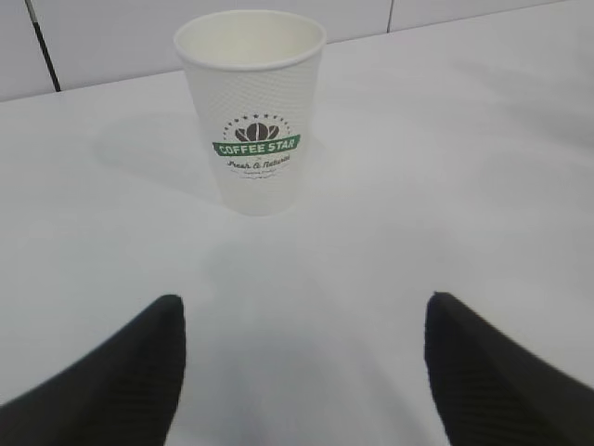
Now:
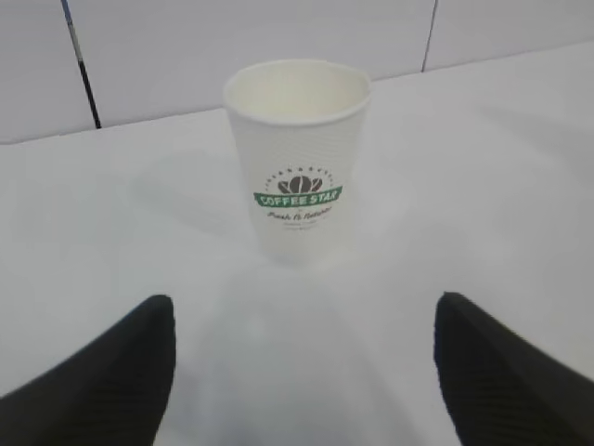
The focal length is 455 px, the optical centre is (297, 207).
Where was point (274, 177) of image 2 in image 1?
[230, 124]
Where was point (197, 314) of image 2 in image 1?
[161, 263]
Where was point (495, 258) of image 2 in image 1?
[449, 204]
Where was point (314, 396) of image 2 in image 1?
[274, 331]
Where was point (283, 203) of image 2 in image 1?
[242, 152]
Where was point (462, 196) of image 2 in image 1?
[421, 148]
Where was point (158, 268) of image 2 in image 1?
[121, 223]
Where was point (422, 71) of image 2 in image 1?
[388, 31]
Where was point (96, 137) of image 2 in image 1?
[56, 100]
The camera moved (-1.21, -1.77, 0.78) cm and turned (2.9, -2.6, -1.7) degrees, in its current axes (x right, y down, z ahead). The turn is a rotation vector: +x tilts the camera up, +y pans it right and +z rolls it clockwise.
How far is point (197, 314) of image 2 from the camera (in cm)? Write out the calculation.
Match in image 1: (161, 263)
Lens distortion: small
Without the rotation = (161, 263) rotated by (-2.9, 2.6, 1.7) degrees = (180, 282)
Shift in y = 282 - 314 = -32 px
Pixels from centre = 282 - 207 = 75 px
Depth = (focal length * move down - pixels from centre * move ahead) / shift = (455 * (-1.77) - 75 * 0.78) / (-32) = (-805.35 - 58.5) / (-32) = -863.85 / (-32) = 27.0 cm
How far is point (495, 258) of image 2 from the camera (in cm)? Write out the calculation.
Match in image 1: (449, 204)
Lens distortion: small
Without the rotation = (449, 204) rotated by (-2.9, 2.6, 1.7) degrees = (472, 232)
Shift in y = 232 - 258 = -26 px
Pixels from centre = 232 - 207 = 25 px
Depth = (focal length * move down - pixels from centre * move ahead) / shift = (455 * (-1.77) - 25 * 0.78) / (-26) = (-805.35 - 19.5) / (-26) = -824.85 / (-26) = 31.7 cm
